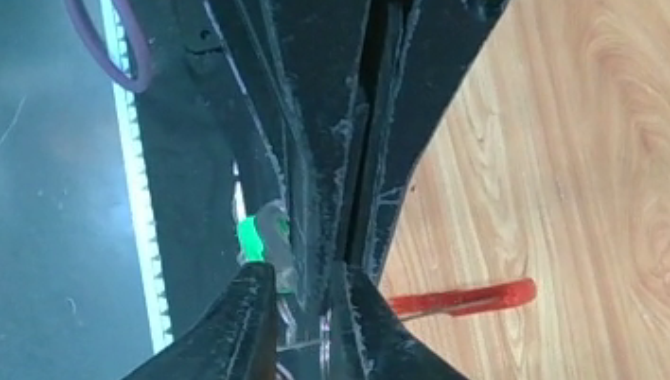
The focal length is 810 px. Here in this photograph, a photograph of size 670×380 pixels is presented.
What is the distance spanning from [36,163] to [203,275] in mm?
129

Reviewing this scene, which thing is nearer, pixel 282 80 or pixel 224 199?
pixel 282 80

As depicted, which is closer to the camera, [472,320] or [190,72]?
[472,320]

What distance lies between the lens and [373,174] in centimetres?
14.3

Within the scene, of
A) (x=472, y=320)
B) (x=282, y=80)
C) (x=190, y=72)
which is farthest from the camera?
(x=190, y=72)

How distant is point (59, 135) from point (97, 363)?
0.14 metres

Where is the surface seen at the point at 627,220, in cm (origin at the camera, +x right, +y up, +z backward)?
(16.5, -1.7, -46.5)

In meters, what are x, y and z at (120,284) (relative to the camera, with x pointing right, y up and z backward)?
(-0.128, -0.056, -0.481)

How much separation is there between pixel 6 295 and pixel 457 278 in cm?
27.0

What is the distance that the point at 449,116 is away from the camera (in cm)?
48.3

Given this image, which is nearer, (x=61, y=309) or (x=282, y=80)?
(x=282, y=80)

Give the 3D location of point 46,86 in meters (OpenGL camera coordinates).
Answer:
(-0.183, 0.066, -0.505)

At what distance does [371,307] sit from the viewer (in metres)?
0.12

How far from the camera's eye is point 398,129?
5.32 inches

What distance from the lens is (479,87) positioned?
1.589ft

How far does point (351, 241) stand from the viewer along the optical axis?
0.15 m

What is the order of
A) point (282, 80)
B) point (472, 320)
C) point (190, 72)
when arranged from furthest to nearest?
point (190, 72) > point (472, 320) > point (282, 80)

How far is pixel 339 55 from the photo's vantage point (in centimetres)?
12.2

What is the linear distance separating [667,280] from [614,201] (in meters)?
0.05

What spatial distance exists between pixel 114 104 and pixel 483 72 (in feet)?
0.74

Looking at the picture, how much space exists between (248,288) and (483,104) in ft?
1.23

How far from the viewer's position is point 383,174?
142 mm

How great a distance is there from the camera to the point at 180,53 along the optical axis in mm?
500
